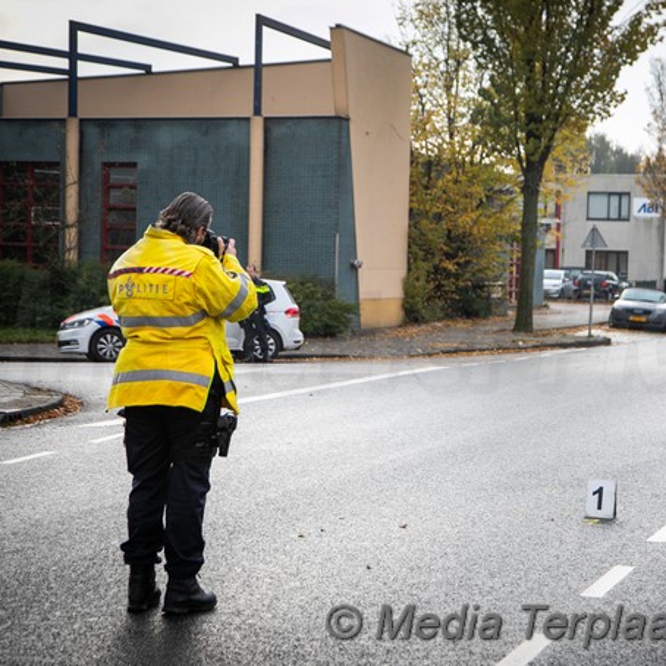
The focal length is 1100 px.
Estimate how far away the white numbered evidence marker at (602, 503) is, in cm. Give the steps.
Edges: (601, 479), (601, 521)
Physical size parallel to the image plane ≈ 27.7 cm
Size in the image = 521 − 479 = 42 px
Distance = focal length × physical size / size in the image = 1100 × 27.7 / 42 = 725.5 cm
